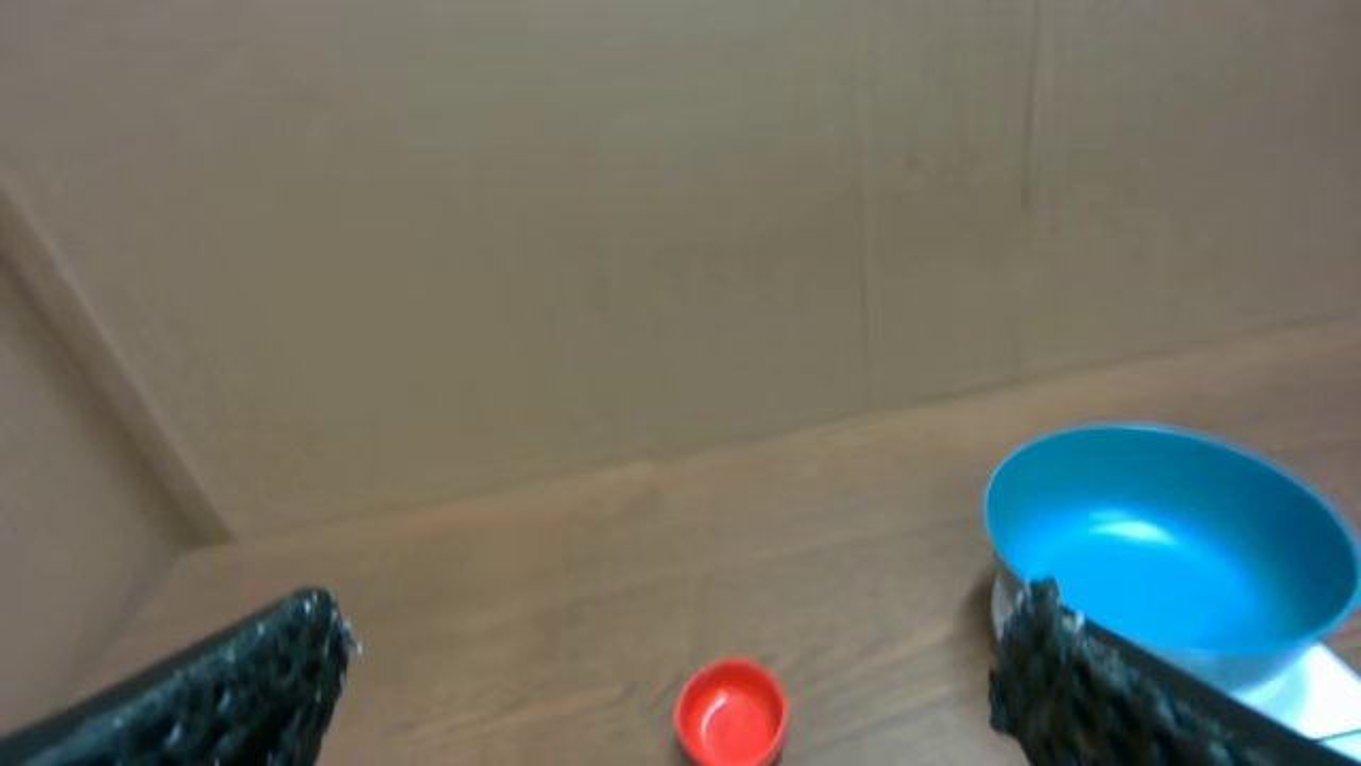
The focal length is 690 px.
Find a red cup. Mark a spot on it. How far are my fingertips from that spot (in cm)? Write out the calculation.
Where the fingertips would meet: at (675, 629), depth ~ 9.5 cm
Red cup: at (730, 705), depth ~ 42.0 cm
Ahead = object depth - fingertip depth = 42.0 - 9.5 = 32.5 cm
Right of the fingertips ~ 3.0 cm
Down from the fingertips ~ 16.2 cm
Distance = sqrt(ahead**2 + right**2 + down**2) = sqrt(32.5**2 + 3.0**2 + 16.2**2) = 36.4 cm
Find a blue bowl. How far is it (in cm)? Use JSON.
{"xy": [1198, 552], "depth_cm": 41.5}
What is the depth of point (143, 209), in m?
0.541
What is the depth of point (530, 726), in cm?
45.5
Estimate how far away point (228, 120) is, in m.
0.516
